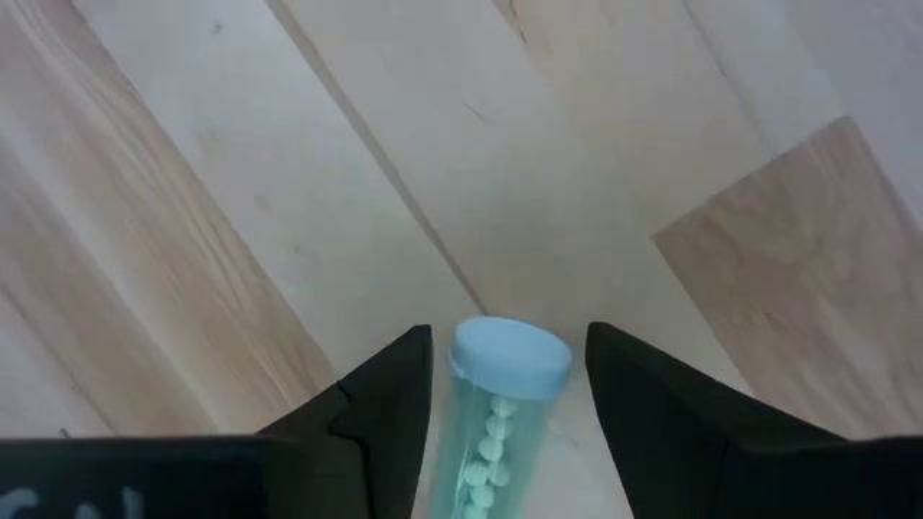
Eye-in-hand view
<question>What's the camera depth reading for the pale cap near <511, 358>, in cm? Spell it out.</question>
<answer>Ten centimetres.</answer>
